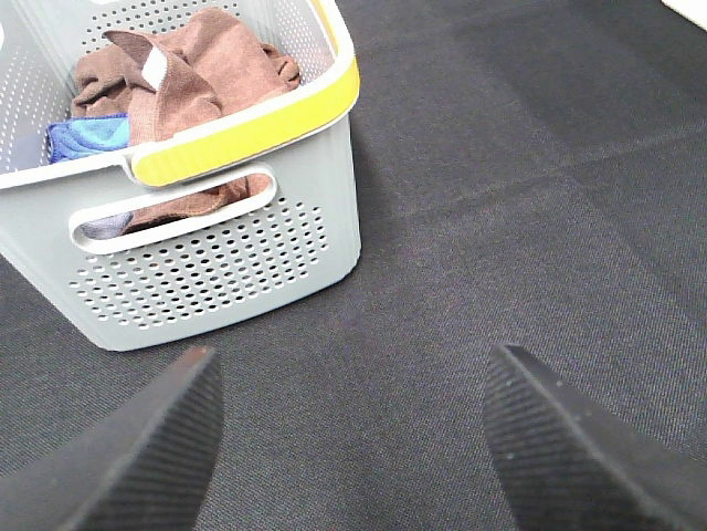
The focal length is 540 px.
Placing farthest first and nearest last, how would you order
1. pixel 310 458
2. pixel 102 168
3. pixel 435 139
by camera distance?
1. pixel 435 139
2. pixel 310 458
3. pixel 102 168

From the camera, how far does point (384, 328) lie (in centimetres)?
42.2

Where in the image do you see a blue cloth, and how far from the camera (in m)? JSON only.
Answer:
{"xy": [90, 133], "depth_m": 0.492}

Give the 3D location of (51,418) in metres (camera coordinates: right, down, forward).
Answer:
(-0.219, 0.130, 0.402)

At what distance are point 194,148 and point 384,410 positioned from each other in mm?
217

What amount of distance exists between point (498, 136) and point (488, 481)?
0.34 metres

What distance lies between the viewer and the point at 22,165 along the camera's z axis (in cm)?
44.2

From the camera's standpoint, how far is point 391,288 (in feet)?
1.46

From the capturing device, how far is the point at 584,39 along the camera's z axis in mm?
650

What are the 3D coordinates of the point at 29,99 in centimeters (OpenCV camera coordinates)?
(-28.9, -12.7, 49.3)

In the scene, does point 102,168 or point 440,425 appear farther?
point 440,425

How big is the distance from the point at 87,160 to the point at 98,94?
32.5cm

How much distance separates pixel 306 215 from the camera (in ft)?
1.22

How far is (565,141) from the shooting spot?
21.21 inches

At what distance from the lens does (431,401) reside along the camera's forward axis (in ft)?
1.25

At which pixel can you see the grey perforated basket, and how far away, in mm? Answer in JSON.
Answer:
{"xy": [222, 278], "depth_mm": 386}

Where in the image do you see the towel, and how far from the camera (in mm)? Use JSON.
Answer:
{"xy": [211, 66], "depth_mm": 562}

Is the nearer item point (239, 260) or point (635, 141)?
point (239, 260)

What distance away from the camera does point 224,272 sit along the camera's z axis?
0.38 m

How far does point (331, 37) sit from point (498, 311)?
0.769ft
